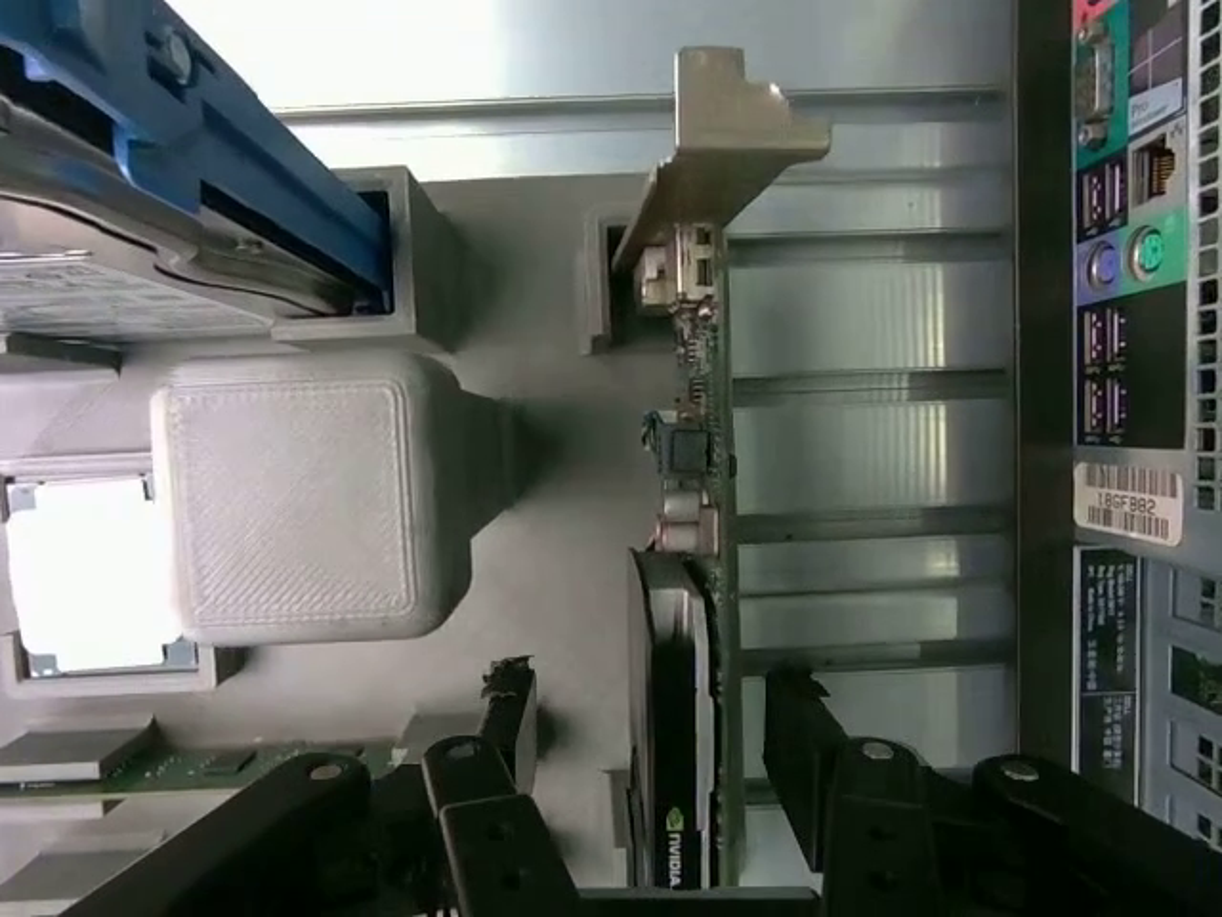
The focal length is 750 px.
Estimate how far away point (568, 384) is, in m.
0.211
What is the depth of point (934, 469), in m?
0.216
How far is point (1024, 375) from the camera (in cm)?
20.0
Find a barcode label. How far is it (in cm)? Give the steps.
Position in the image: (1131, 501)
Endpoints: (1125, 535), (1132, 466)
Size in pixels = sqrt((1132 - 1125)^2 + (535 - 466)^2) = 69 px
True size ≈ 1.7 cm
Depth = focal length * true size / size in pixels = 750 * 1.7 / 69 = 18.5 cm
